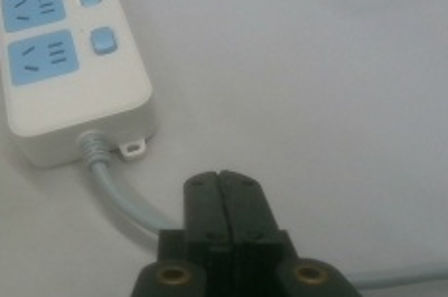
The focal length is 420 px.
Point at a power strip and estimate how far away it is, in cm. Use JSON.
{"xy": [78, 85], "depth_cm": 20.7}
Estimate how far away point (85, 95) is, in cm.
20.3
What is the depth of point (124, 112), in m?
0.199
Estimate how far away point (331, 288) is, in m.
0.069
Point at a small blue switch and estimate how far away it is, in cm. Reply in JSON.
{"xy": [103, 37], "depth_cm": 22.1}
